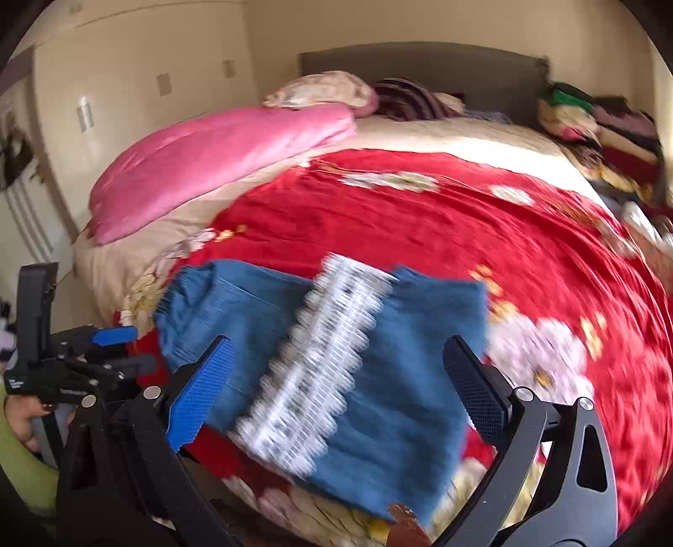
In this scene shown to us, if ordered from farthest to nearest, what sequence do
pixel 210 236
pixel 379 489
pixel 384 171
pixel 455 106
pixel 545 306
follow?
pixel 455 106 → pixel 384 171 → pixel 210 236 → pixel 545 306 → pixel 379 489

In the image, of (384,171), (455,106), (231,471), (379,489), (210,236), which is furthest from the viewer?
(455,106)

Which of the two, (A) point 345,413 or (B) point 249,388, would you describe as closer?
(A) point 345,413

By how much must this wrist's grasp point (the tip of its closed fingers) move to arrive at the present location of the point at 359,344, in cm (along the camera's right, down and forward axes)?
(1.9, 2.8, 8.5)

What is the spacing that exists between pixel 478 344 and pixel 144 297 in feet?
1.493

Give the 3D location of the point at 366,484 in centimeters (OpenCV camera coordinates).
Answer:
(2.2, 15.7, 14.0)

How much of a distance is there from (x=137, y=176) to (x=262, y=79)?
2.544 metres

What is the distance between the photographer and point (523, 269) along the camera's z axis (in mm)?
283

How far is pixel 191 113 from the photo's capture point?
6.134 ft

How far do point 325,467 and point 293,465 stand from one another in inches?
0.93

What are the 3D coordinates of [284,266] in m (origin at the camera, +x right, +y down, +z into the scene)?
(-0.068, -0.004, 0.341)

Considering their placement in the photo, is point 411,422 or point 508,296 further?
point 508,296

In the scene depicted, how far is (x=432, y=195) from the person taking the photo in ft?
1.451

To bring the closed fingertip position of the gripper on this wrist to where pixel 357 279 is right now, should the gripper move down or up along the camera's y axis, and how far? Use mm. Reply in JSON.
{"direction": "up", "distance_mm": 26}

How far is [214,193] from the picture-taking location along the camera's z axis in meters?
0.660

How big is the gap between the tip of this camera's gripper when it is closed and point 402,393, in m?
0.094

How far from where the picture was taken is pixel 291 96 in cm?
104.5

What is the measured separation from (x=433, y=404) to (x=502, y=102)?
2.082 m

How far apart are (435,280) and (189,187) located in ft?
2.262

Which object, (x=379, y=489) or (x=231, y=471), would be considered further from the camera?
(x=231, y=471)

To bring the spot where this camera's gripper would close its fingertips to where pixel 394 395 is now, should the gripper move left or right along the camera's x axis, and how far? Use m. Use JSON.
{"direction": "right", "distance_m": 0.044}

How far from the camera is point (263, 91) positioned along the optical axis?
7.816 ft

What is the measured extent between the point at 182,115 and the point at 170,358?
253.2 centimetres

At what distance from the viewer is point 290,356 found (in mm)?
217

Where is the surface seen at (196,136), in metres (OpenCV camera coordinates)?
(-0.454, -0.430, 0.672)

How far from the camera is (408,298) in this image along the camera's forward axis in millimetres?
241

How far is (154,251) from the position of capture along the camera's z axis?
0.440 m
